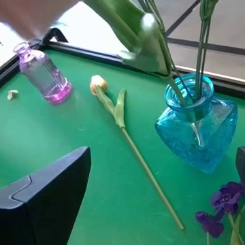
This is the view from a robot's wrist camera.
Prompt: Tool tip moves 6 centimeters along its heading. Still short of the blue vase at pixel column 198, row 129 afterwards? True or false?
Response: True.

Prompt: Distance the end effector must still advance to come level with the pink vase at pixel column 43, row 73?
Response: 338 millimeters.

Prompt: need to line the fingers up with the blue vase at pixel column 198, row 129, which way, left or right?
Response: Right.

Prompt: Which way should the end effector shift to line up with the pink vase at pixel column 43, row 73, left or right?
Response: Left.

